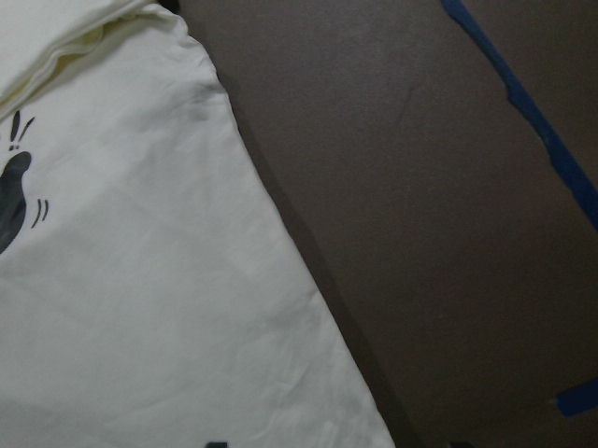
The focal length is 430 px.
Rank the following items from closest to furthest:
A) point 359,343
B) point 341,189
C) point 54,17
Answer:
point 359,343 < point 341,189 < point 54,17

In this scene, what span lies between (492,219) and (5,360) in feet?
1.036

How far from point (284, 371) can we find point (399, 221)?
0.100m

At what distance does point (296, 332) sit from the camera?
231 mm

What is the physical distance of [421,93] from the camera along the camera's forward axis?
0.242m

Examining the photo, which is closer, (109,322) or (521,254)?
(521,254)

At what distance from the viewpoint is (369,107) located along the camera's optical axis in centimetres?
25.0

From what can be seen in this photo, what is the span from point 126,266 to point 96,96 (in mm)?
132

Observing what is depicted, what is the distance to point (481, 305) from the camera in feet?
0.686

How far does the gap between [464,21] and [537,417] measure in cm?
20.9

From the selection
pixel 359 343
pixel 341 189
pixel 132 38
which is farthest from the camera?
pixel 132 38

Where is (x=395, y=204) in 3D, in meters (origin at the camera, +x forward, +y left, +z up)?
(0.233, -0.051, 0.010)

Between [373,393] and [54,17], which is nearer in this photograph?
[373,393]

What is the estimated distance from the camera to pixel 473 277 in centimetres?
21.3

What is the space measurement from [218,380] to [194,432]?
0.100 feet

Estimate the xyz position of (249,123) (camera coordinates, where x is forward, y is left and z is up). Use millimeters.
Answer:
(273, 32, 63)

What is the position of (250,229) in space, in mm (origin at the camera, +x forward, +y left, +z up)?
(253, 29, -4)

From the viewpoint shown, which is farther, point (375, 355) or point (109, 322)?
point (109, 322)

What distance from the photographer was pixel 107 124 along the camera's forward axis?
12.01 inches

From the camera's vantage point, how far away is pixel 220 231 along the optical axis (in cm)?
25.9

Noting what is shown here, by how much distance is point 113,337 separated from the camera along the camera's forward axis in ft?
0.871

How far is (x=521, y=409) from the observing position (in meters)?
0.194
